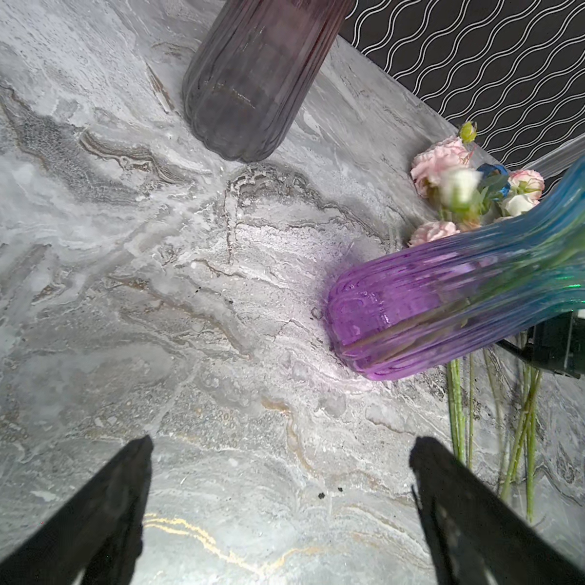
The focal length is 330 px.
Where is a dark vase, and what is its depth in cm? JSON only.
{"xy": [264, 47], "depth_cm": 23.7}
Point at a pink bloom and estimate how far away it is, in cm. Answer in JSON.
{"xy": [446, 155], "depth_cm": 51.1}
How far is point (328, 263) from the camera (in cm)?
34.5
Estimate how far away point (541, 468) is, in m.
0.43
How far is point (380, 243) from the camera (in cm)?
40.7
